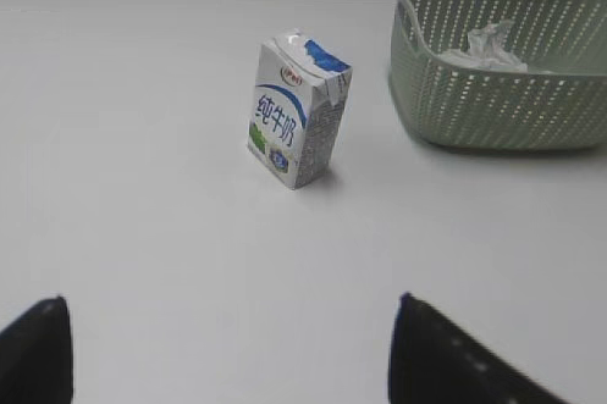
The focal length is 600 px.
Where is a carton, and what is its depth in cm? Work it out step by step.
Location: (301, 112)
Opposite edges: (282, 180), (310, 38)
Size in pixels = √((310 - 282)² + (180 - 38)²) = 145 px
True size ≈ 11.5 cm
Depth = focal length × true size / size in pixels = 600 × 11.5 / 145 = 47.6 cm
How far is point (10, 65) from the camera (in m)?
0.589
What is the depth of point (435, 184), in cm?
50.0
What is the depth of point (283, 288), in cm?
41.6
